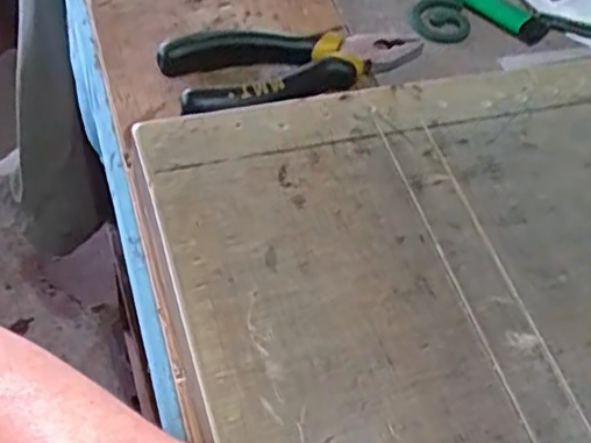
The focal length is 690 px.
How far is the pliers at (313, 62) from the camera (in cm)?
40.1
